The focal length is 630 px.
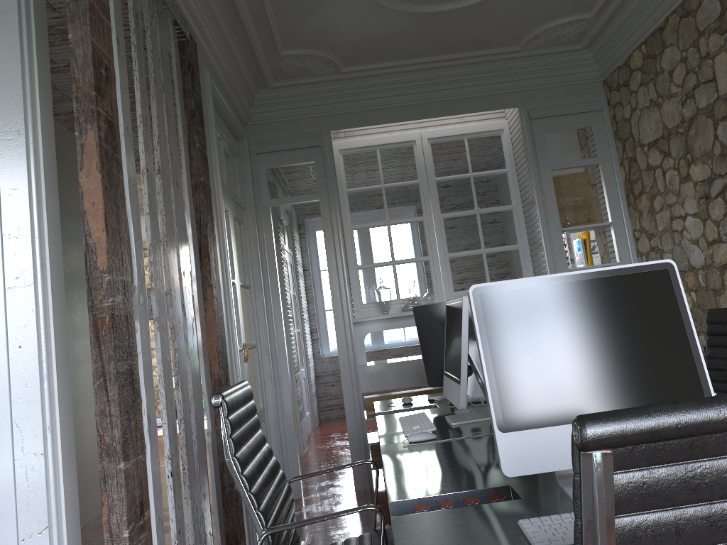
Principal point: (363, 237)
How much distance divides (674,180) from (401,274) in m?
2.08

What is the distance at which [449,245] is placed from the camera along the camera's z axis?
509 centimetres

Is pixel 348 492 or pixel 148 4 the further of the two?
pixel 348 492

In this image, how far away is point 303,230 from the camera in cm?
855

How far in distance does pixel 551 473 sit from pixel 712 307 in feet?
9.08

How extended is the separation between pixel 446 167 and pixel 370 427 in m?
3.39

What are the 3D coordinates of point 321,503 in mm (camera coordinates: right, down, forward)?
(-282, 1808, 4269)

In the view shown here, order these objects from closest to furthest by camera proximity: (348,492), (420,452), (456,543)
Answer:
(456,543)
(420,452)
(348,492)

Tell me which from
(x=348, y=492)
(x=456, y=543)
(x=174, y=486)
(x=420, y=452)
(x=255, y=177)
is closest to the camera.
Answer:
(x=456, y=543)

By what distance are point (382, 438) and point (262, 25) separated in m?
2.57

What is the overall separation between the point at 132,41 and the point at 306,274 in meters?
6.12

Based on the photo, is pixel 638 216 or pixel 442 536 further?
pixel 638 216

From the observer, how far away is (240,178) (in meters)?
4.59

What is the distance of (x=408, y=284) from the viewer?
16.6 feet

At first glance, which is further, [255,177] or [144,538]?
[255,177]

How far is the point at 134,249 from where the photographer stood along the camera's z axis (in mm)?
2169

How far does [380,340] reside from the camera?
8.47 metres

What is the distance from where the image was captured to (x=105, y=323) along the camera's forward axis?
1780mm

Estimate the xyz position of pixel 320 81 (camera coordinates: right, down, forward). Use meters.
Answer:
(-0.32, -1.16, 4.67)

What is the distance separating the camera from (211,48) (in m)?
3.55

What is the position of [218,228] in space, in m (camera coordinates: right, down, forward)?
(-0.78, -0.05, 3.38)

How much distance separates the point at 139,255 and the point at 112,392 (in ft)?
1.95

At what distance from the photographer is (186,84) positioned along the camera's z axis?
3.22 meters
